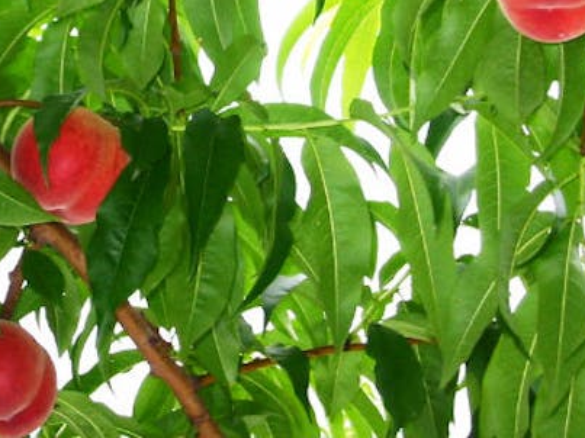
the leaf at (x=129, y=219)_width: 3.4 cm.
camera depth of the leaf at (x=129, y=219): 109.5 cm.
